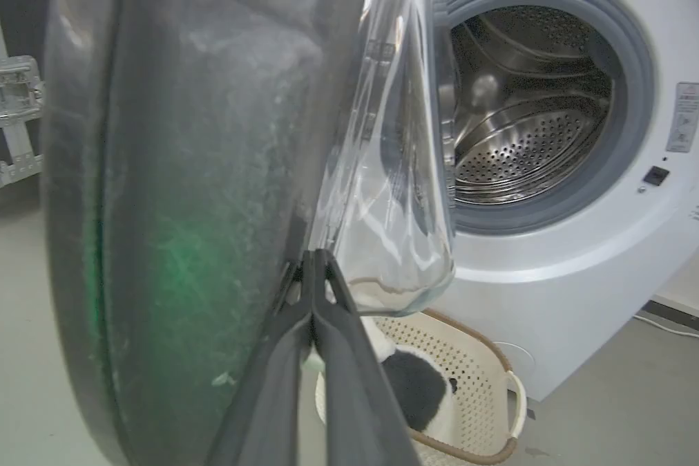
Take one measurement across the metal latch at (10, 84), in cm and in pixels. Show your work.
True size: about 12.5 cm
Edges: (3, 58), (20, 122)
Size in the image = sqrt((20 - 3)^2 + (122 - 58)^2) = 66 px
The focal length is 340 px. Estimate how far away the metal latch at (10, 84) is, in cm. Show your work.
Distance from the camera = focal length * true size / size in the image = 340 * 12.5 / 66 = 64.4 cm
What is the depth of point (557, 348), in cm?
56.3
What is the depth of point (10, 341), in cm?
58.8
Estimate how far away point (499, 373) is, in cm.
54.6
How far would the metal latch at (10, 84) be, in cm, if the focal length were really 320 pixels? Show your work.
Distance from the camera = focal length * true size / size in the image = 320 * 12.5 / 66 = 60.6 cm
